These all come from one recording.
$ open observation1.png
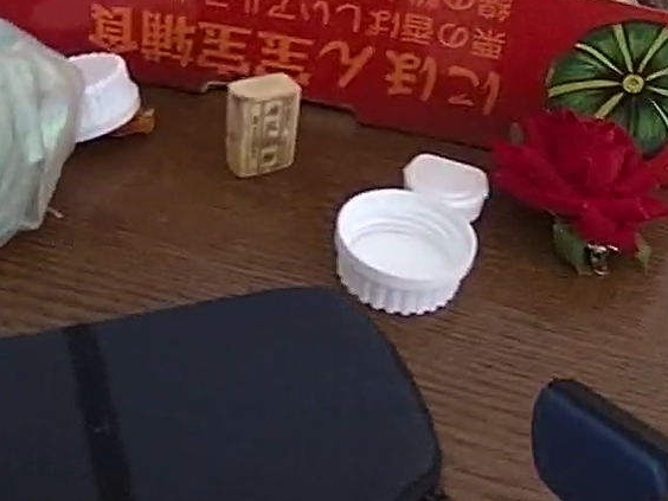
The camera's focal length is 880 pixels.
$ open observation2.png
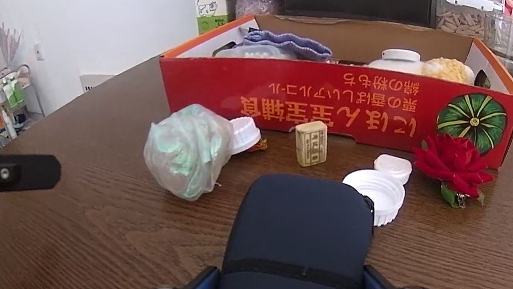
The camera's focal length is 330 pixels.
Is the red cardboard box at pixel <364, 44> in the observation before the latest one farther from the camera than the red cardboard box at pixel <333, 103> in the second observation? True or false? True
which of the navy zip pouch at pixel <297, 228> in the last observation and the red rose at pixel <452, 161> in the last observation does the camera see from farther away The red rose
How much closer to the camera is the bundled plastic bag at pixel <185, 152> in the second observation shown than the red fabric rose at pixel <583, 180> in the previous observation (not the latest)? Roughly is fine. 5cm
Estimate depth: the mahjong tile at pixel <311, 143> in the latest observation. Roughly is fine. Roughly 25cm
